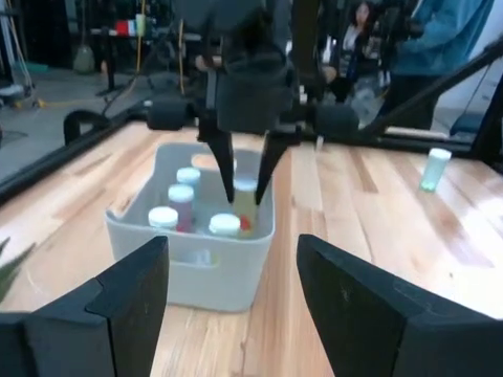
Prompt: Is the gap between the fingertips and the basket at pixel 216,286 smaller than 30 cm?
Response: Yes.

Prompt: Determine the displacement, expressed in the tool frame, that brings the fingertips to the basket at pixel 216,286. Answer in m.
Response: The TCP reaches the basket at pixel 216,286 after a tool-frame translation of 0.002 m to the left, 0.116 m down and 0.145 m forward.

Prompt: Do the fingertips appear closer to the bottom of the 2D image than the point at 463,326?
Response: No.

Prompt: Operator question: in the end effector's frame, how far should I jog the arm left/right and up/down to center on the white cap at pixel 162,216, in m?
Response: Move the gripper 0.053 m to the left and 0.080 m down.

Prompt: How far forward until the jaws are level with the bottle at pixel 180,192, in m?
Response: Still 0.261 m.

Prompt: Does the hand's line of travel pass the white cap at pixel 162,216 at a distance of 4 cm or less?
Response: No.

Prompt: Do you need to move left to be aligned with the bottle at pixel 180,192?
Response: Yes.

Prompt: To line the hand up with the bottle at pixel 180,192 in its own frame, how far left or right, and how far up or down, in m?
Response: The alignment correction needed for the bottle at pixel 180,192 in gripper coordinates is 0.039 m to the left and 0.074 m down.

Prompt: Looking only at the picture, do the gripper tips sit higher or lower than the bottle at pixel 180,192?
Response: The gripper tips are lower in the picture.

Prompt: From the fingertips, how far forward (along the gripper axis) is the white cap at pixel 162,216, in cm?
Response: Around 20.9 cm to go.

